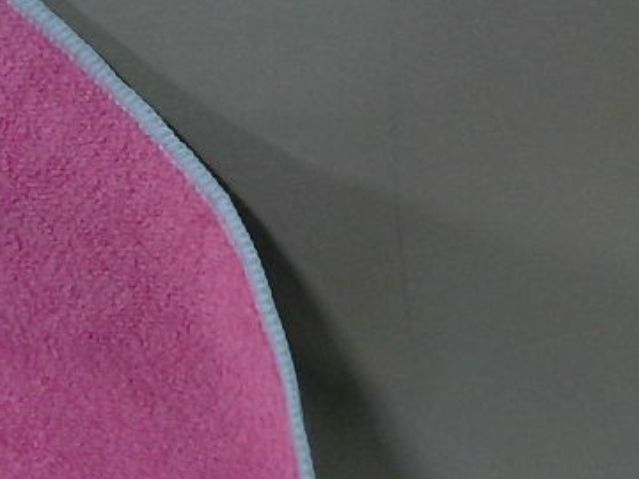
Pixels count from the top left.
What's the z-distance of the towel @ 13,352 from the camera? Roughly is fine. Somewhere near 10 in.
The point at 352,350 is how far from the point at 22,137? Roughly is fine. About 4 in, straight-line.
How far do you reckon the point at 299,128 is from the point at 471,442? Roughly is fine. approx 4 in
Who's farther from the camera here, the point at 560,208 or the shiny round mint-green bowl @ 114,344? I can't find the shiny round mint-green bowl in this picture.
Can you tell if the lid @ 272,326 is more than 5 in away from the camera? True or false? I'd need a view that shows the lid, and this one doesn't.
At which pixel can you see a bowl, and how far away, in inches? No bowl in view, so I can't say.
